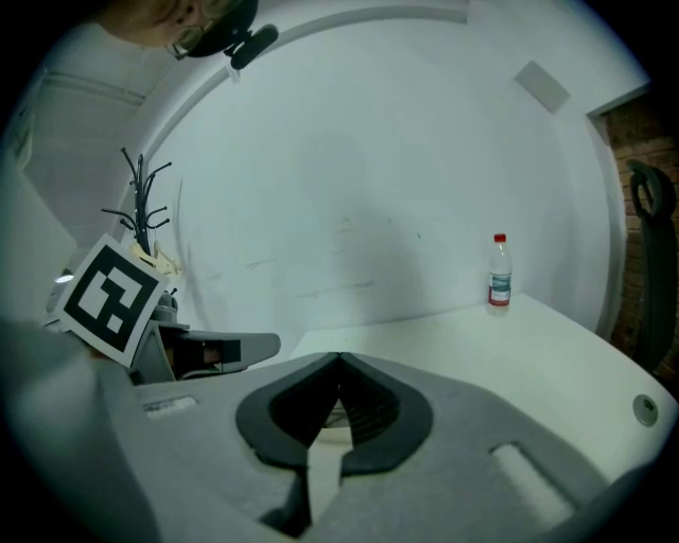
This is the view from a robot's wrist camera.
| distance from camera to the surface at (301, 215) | 509 mm |
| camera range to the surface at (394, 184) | 430 mm |
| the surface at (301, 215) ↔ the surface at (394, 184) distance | 308 mm |
